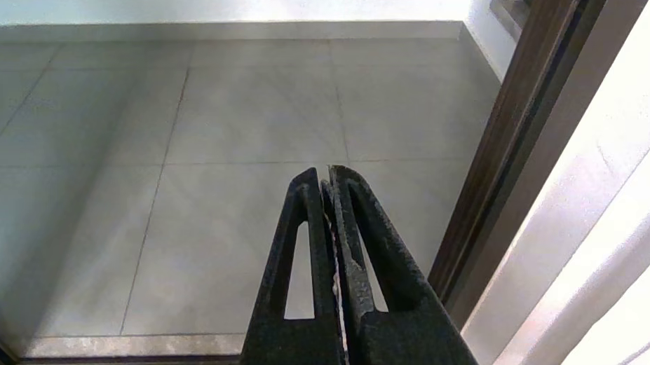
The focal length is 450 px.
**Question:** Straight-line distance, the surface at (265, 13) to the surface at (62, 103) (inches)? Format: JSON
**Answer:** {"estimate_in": 34.9}

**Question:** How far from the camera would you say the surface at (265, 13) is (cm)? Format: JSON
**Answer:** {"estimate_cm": 191.6}

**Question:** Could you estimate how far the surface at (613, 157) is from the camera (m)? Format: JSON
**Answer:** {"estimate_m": 0.424}

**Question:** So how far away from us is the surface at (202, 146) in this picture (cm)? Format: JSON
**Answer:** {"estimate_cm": 143.9}

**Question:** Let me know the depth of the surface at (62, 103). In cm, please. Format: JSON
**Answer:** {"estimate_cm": 155.5}

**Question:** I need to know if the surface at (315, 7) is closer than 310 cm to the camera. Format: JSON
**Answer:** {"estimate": true}

